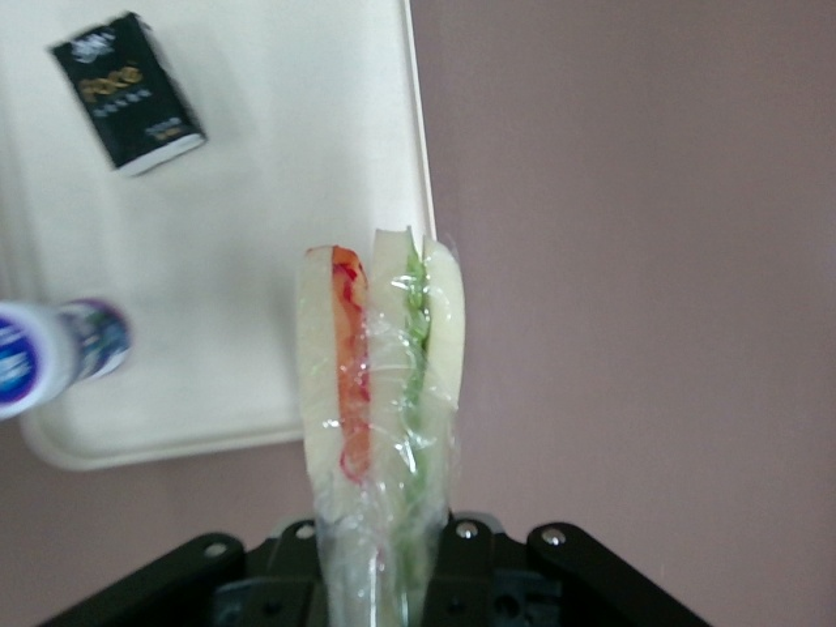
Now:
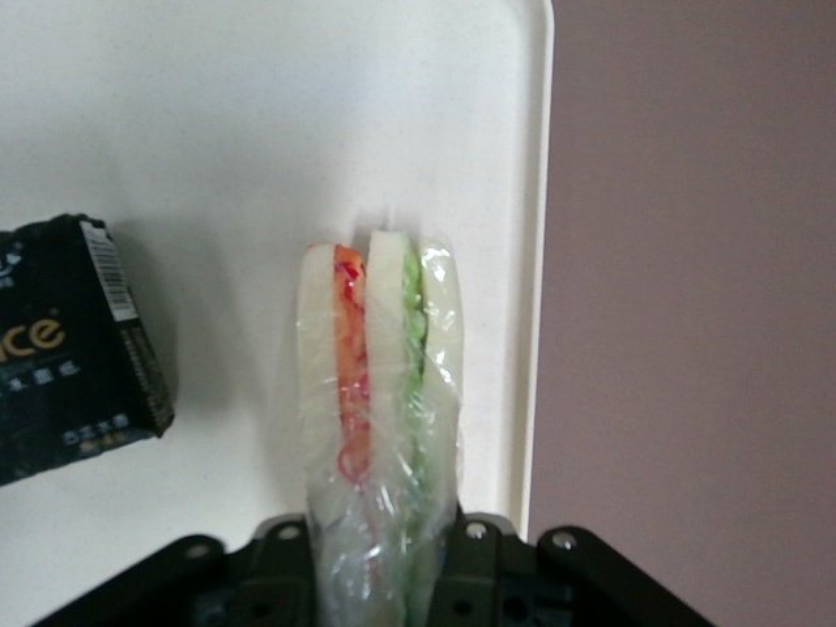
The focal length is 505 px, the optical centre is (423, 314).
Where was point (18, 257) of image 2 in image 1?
[110, 36]
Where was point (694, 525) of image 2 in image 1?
[568, 200]
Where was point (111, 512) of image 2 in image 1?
[182, 203]
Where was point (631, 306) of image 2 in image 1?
[491, 46]
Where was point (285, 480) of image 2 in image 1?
[278, 177]
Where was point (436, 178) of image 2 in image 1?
out of view
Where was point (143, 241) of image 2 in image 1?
[174, 40]
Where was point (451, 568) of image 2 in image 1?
on the gripper
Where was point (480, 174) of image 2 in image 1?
out of view
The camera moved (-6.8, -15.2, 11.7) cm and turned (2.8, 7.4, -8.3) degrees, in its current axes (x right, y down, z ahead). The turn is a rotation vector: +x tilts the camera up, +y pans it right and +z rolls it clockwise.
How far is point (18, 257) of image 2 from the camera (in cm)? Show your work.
In image 1: (110, 36)
Lens distortion: small
With the camera's turn undone = (110, 36) rotated by (-2.8, -7.4, 8.3) degrees = (69, -4)
Disparity in y = -4 - 257 = -261 px
Pixels from centre = -4 - 314 = -318 px
Depth = (focal length · move down - pixels from centre · move ahead) / disparity = (505 · (-15.2) - (-318) · 11.7) / (-261) = (-7676 - (-3720.6)) / (-261) = -3955.4 / (-261) = 15.2 cm
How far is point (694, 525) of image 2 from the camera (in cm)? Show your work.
In image 1: (568, 200)
Lens distortion: small
With the camera's turn undone = (568, 200) rotated by (-2.8, -7.4, 8.3) degrees = (511, 245)
Disparity in y = 245 - 525 = -280 px
Pixels from centre = 245 - 314 = -69 px
Depth = (focal length · move down - pixels from centre · move ahead) / disparity = (505 · (-15.2) - (-69) · 11.7) / (-280) = (-7676 - (-807.3)) / (-280) = -6868.7 / (-280) = 24.5 cm
